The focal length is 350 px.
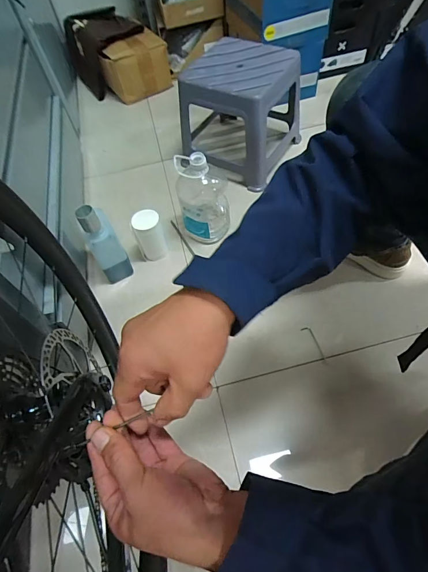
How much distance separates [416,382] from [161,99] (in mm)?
1233

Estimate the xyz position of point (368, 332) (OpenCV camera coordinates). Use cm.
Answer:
(35.0, 10.5, 78.7)

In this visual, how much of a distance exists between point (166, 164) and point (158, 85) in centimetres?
39.7

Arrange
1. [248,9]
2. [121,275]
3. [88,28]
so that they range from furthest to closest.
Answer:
[88,28]
[248,9]
[121,275]

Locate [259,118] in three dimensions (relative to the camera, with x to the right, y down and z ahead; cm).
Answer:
(12.1, -44.5, 94.2)

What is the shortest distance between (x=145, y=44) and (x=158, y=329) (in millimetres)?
1285

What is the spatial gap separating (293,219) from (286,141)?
2.945 feet

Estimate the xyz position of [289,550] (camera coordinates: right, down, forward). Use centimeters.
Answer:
(5.3, 18.3, 23.8)

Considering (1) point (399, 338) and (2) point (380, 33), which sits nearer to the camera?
(1) point (399, 338)

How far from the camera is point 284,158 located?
43.56 inches

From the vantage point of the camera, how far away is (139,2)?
50.76 inches

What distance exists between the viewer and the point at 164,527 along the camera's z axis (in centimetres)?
25.7

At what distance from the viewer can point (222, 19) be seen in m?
1.28

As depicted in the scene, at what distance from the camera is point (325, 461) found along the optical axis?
2.099 feet

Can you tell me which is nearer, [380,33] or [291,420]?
[291,420]

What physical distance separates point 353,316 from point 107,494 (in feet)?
2.20

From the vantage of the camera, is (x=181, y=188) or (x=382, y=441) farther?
(x=181, y=188)

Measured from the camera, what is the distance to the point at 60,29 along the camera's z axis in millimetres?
1332

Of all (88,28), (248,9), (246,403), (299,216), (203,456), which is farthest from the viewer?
(88,28)

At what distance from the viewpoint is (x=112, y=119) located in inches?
50.00

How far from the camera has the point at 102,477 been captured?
1.017 ft

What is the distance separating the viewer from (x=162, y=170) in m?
1.14

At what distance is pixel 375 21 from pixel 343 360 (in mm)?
1135
